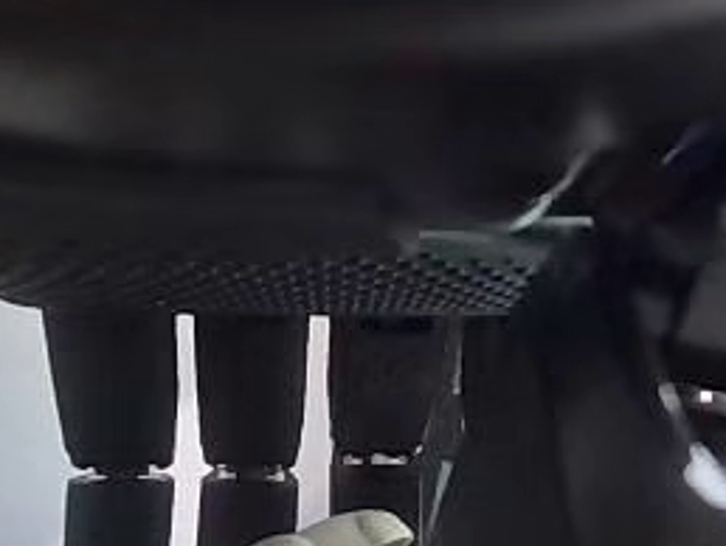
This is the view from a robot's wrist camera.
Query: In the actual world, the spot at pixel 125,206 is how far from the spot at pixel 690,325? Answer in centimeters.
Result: about 3.8cm
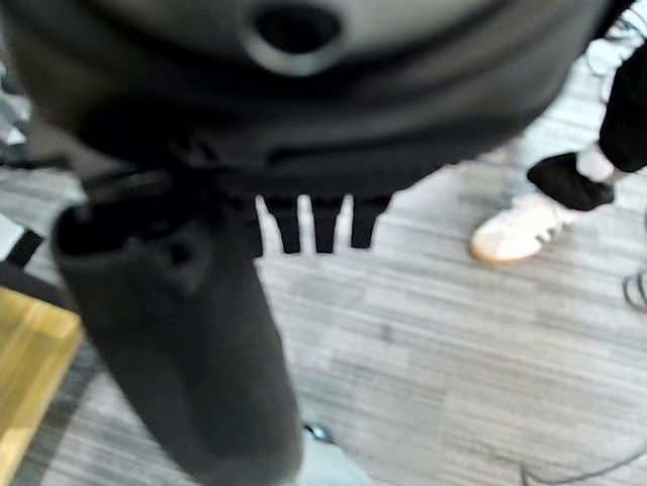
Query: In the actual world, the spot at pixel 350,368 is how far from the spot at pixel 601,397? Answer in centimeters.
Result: about 43.8cm
